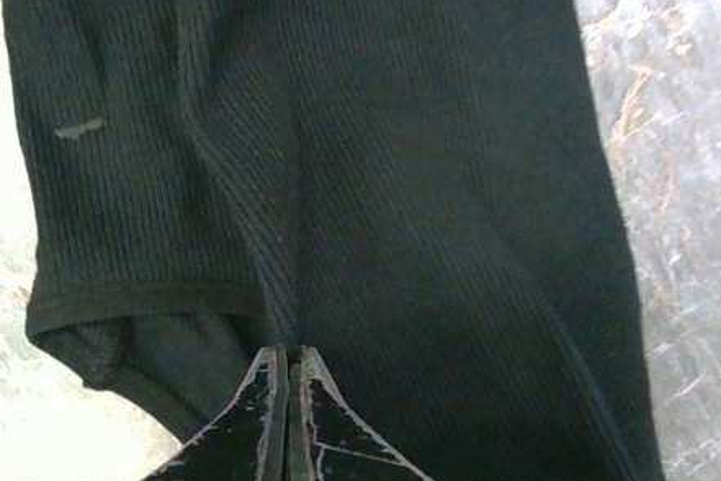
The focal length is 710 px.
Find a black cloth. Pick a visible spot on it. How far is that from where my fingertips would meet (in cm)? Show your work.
Where the fingertips would meet: at (289, 361), depth ≈ 15.0 cm
Black cloth: at (317, 166), depth ≈ 17.6 cm
Forward = object depth - fingertip depth = 17.6 - 15.0 = 2.6 cm
Right of the fingertips ≈ 0.7 cm
Down from the fingertips ≈ -4.6 cm
Total distance = √(forward² + right² + down²) = √(2.6² + 0.7² + (-4.6)²) = 5.3 cm
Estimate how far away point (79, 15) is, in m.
0.179
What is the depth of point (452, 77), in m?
0.183
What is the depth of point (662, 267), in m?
0.205
